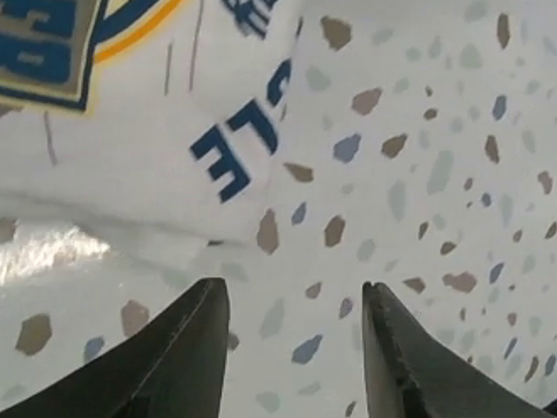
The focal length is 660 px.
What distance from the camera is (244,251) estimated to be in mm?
303

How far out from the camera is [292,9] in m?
0.253

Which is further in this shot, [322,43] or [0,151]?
[322,43]

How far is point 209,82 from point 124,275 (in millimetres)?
86

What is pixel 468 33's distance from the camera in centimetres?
36.5

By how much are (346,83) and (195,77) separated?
0.332ft

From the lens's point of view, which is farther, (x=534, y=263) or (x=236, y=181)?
(x=534, y=263)

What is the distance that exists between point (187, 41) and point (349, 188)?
0.418 feet

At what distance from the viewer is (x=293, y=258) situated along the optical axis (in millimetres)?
320

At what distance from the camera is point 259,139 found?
0.262 m

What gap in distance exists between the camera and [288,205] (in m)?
0.313

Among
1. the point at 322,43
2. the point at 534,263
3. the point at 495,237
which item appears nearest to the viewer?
the point at 322,43

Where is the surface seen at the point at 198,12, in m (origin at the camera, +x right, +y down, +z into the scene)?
(-0.028, -0.070, 0.237)

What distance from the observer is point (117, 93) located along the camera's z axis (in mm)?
231

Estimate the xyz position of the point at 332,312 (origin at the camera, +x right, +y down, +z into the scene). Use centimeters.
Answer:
(2.8, 5.2, 33.8)

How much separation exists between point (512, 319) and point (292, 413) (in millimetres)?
177

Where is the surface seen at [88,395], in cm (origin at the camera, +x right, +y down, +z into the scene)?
(-2.4, 2.3, 8.6)

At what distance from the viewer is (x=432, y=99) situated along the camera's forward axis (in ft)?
1.169

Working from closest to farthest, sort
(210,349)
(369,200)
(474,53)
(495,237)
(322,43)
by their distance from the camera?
(210,349), (322,43), (369,200), (474,53), (495,237)

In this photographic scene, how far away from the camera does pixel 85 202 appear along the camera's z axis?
237 millimetres

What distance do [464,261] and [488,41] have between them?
0.131 m

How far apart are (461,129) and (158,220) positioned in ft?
0.657

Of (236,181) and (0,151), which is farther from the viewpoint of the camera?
(236,181)
